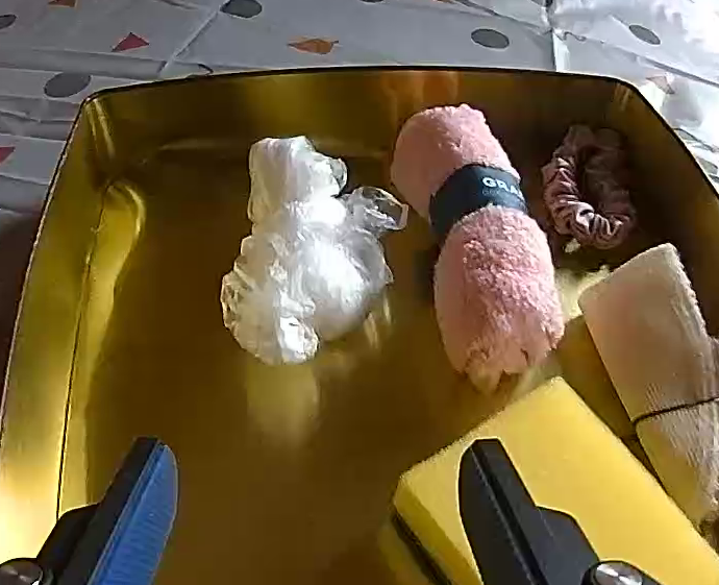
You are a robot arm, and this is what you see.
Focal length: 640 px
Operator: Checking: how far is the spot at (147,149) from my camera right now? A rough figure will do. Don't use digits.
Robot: thirty centimetres
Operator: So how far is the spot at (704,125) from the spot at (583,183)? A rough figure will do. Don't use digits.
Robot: seventeen centimetres
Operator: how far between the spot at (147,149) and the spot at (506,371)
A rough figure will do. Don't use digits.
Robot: twenty centimetres
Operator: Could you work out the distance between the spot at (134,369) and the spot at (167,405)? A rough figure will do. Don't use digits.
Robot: two centimetres
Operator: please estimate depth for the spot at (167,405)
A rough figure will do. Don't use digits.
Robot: twenty-three centimetres
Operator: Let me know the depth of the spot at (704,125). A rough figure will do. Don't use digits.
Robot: thirty-nine centimetres
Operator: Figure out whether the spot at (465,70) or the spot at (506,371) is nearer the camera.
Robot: the spot at (506,371)
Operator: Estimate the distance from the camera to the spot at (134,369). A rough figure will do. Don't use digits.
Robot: twenty-three centimetres
